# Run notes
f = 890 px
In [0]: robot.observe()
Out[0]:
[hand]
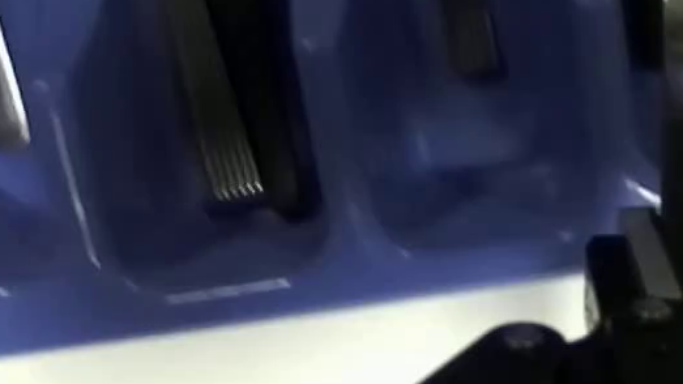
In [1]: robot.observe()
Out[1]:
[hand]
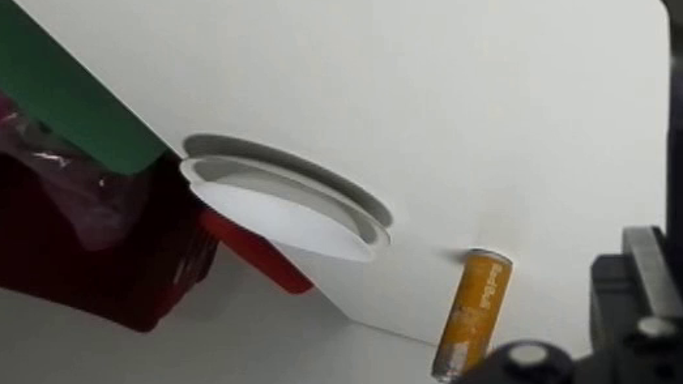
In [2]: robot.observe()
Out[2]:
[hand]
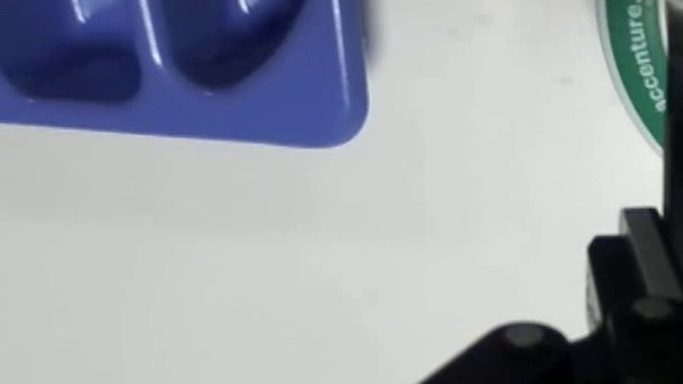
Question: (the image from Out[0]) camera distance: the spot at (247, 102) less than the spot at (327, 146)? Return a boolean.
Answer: False

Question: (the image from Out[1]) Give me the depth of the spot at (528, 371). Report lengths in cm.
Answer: 11.5 cm, roughly.

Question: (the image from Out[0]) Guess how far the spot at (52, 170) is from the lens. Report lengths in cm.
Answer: The camera is 24.3 cm from the spot at (52, 170).

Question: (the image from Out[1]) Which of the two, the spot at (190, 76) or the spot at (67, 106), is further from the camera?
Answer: The spot at (67, 106), by depth.

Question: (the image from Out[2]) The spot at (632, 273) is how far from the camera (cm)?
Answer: 13.7 cm or so.

